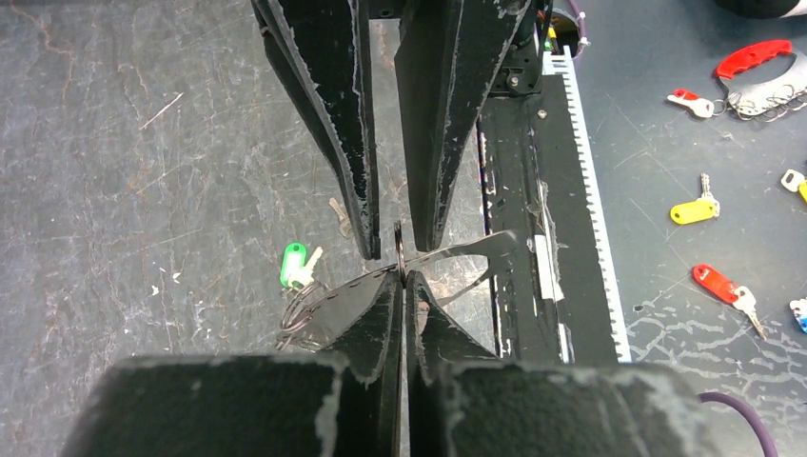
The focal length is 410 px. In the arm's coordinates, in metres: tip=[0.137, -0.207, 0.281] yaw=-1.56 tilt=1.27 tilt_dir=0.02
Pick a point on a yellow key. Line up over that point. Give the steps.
Yellow key: pixel (693, 211)
Where the gripper would land: (421, 353)
Gap right in the image ≈ 0.301 m
Gap up in the image ≈ 0.144 m
Image right, in the arm's axes = (cos(yaw), sin(yaw)) = (cos(-1.56), sin(-1.56)) = (0.011, -1.000)
Image up, in the arm's axes = (-sin(yaw), cos(yaw)) = (1.000, 0.011)
Move = gap right · image right + gap up · image up = 0.301 · (0.011, -1.000) + 0.144 · (1.000, 0.011) = (0.147, -0.299) m
Goal = tip + move = (0.137, -0.207) + (0.147, -0.299) = (0.284, -0.506) m
Distance to move = √(0.147² + (-0.299)²) = 0.333 m
Lined up to begin with (within 0.02 m)? 0.333 ≥ 0.02, so no
